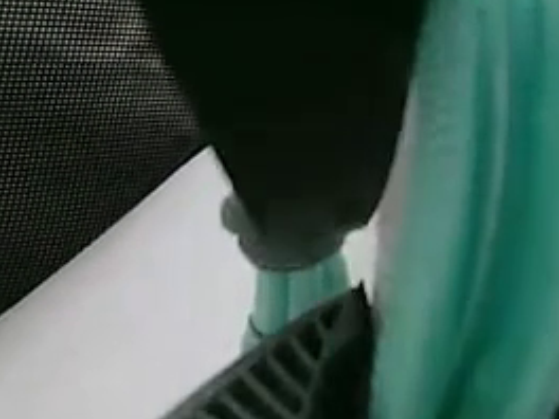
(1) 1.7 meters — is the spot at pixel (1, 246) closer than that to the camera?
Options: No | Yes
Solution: Yes
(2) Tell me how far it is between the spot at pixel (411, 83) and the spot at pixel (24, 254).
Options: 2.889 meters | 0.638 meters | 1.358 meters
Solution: 0.638 meters
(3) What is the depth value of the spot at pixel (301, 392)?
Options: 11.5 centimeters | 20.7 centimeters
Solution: 11.5 centimeters
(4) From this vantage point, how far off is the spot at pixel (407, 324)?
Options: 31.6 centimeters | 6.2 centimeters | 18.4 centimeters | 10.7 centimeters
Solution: 10.7 centimeters
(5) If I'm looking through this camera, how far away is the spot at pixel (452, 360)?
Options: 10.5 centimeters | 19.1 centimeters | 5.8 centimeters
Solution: 10.5 centimeters
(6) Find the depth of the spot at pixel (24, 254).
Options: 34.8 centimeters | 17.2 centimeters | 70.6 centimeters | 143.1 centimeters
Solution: 70.6 centimeters
